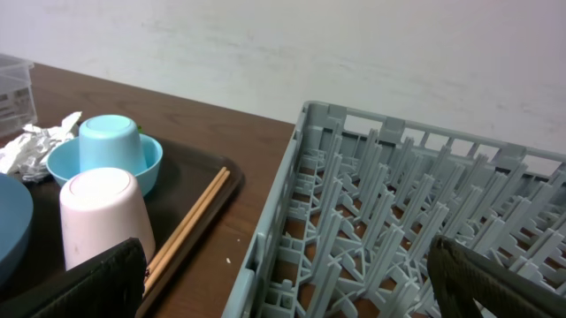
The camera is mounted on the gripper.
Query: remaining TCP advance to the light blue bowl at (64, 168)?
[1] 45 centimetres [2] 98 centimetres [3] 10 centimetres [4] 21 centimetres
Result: 4
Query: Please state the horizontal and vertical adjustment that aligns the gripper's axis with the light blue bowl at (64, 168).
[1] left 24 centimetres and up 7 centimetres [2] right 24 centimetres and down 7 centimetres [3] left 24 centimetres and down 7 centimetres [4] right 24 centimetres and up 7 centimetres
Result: 3
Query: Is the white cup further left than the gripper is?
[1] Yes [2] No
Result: 1
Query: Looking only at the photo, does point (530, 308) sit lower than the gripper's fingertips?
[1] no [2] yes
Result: 2
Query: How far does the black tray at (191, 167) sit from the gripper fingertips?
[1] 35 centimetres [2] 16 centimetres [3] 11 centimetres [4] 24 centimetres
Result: 1
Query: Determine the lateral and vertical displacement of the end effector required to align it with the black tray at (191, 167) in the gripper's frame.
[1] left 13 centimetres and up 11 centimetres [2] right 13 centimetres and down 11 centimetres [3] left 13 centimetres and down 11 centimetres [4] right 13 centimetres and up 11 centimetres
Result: 3
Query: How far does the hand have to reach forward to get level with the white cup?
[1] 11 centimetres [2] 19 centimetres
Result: 1
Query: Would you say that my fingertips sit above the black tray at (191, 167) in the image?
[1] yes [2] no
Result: 2
